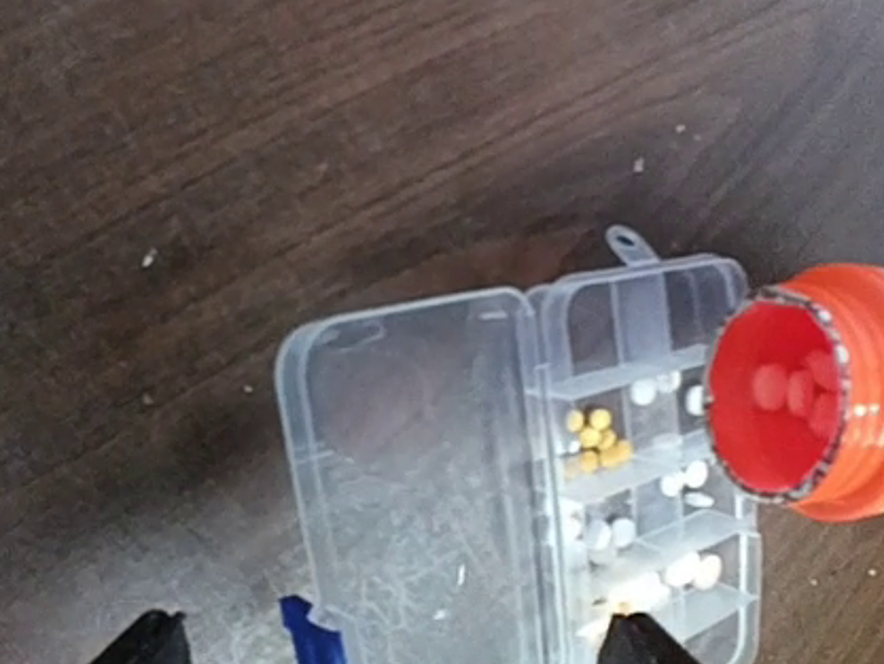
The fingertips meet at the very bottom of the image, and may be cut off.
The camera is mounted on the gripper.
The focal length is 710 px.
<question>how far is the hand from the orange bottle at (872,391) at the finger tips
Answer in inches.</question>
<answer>3.5 inches</answer>
